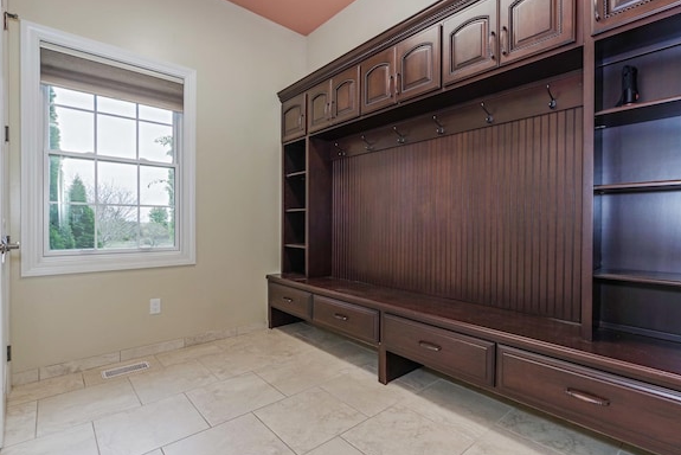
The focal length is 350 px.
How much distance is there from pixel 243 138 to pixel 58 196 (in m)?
1.56

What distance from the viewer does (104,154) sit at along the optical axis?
2.64 meters

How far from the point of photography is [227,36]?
3241 millimetres

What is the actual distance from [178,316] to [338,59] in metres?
2.57

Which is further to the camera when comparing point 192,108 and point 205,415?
point 192,108

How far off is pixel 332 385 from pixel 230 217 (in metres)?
1.80

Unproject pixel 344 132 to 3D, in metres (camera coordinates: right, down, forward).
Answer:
(0.03, -0.86, 3.12)

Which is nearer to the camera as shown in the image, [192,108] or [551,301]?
[551,301]

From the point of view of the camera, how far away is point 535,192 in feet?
6.91

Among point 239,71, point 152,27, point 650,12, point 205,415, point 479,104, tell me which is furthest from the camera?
point 239,71

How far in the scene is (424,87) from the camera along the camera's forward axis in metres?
2.28

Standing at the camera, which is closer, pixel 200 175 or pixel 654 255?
pixel 654 255

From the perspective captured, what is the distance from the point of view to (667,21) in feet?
4.96

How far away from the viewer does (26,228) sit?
226 cm

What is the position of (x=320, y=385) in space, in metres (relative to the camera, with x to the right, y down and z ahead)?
(-0.14, 1.06, 2.31)

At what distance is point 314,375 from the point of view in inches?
97.4

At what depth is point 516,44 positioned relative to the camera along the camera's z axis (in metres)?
1.87

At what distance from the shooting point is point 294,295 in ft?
10.3

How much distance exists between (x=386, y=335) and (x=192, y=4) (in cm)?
320

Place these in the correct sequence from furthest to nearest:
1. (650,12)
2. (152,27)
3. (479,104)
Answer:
(152,27)
(479,104)
(650,12)

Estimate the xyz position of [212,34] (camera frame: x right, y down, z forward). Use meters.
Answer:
(-1.18, -1.77, 3.14)

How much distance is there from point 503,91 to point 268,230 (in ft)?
7.86

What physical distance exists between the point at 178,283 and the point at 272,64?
238 centimetres
